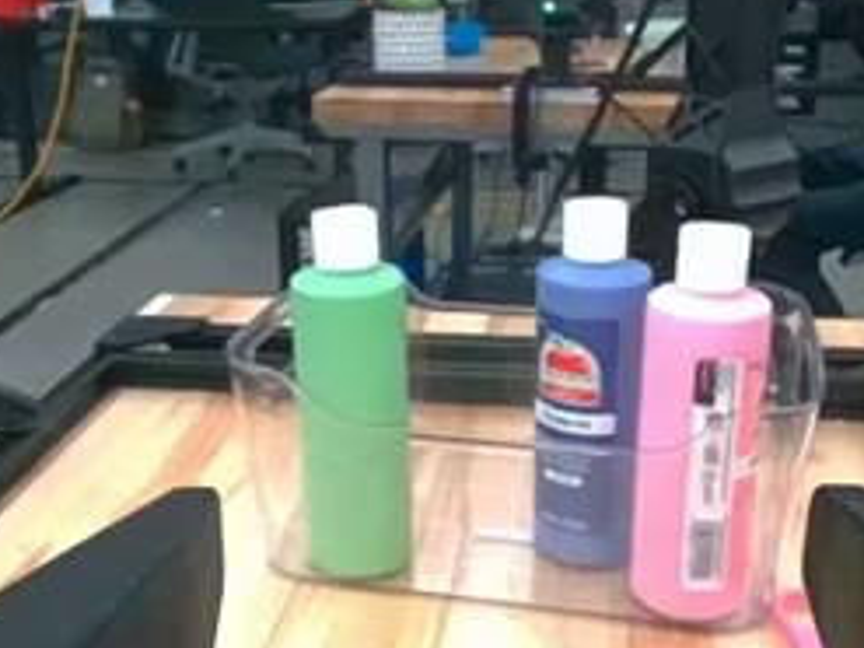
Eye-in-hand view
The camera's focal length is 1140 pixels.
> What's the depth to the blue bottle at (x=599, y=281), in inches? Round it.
18
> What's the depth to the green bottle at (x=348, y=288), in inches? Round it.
18
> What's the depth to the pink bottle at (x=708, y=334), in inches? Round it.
17
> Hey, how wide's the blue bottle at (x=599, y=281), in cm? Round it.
4
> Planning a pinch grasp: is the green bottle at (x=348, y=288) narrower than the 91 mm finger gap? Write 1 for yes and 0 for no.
1
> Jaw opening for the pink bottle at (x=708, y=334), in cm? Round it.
5
